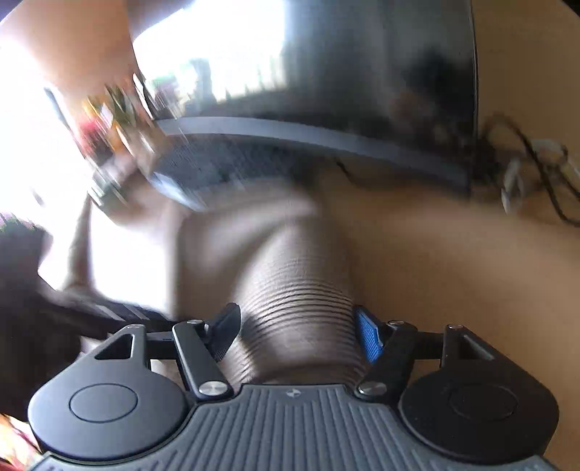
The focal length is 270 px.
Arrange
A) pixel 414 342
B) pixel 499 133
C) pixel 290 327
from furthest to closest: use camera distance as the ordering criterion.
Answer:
pixel 499 133 > pixel 290 327 > pixel 414 342

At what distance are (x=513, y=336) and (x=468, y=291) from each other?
5.5 cm

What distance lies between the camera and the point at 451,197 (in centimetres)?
26.1

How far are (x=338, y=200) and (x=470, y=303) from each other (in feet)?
0.652

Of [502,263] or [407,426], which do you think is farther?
[502,263]

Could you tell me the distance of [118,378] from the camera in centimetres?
5.1

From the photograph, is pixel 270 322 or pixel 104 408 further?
pixel 270 322

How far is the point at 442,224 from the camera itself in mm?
242

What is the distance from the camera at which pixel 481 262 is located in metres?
0.197

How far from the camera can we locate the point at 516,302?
159 mm

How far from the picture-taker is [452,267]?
20.7 centimetres

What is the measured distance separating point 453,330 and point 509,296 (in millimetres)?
140

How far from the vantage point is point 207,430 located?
0.041 meters

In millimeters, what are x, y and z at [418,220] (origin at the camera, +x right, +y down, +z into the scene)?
(125, -32, 259)

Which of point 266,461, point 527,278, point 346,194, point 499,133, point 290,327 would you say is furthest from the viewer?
point 346,194

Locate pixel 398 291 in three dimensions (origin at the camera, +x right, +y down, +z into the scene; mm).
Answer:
(84, 34, 212)

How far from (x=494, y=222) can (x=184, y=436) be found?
0.289 m

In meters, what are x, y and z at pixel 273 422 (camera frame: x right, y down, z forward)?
(-0.005, 0.034, 0.045)

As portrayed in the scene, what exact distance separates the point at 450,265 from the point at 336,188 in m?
0.183

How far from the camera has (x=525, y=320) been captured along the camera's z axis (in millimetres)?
147

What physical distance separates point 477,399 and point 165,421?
68 mm

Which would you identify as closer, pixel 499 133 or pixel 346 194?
pixel 499 133

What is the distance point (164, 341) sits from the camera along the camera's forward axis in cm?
8.4
